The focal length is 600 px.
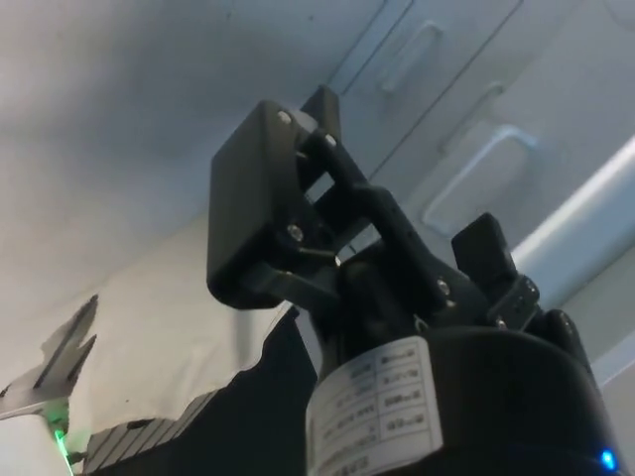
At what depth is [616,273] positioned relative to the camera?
1.450 ft

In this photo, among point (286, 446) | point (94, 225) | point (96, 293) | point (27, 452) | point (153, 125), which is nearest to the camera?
point (153, 125)

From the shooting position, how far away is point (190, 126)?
0.49m

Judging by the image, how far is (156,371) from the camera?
847mm

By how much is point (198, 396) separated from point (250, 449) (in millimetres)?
214

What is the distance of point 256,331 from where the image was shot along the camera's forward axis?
938mm

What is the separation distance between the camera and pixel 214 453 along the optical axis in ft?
3.87

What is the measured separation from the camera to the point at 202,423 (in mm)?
1176

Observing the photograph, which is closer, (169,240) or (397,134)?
(397,134)

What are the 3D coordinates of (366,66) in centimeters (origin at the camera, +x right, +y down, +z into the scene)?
(4.2, -16.2, 54.0)

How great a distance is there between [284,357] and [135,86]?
812 millimetres

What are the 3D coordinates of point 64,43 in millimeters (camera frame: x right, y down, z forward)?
(-154, -125, 370)

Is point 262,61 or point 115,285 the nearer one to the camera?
point 262,61

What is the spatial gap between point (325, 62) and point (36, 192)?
26.5 cm

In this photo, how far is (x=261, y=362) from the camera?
3.771ft

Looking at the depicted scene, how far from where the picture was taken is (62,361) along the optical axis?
2.181ft

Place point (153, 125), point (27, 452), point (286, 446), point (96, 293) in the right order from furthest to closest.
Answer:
point (286, 446)
point (27, 452)
point (96, 293)
point (153, 125)

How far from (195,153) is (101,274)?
147mm

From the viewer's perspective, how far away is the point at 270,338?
3.583ft

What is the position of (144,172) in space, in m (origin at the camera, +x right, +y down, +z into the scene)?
(-0.145, -0.063, 0.500)

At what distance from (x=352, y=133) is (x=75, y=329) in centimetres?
34.8

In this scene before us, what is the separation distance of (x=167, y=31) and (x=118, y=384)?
0.54m

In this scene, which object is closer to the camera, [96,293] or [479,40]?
[479,40]
